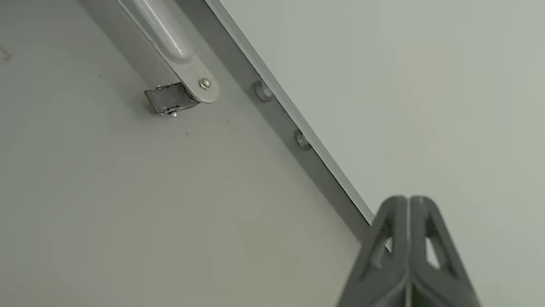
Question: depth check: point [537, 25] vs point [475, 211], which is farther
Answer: point [475, 211]

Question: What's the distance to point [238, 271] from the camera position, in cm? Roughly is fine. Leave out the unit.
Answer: 64

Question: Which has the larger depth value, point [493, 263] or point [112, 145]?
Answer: point [493, 263]

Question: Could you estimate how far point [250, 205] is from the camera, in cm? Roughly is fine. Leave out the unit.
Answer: 70

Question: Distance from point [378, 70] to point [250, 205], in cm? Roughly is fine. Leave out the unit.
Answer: 27

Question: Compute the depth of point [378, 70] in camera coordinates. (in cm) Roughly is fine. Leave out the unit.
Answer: 62

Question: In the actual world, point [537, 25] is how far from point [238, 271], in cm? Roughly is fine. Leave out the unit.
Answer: 50

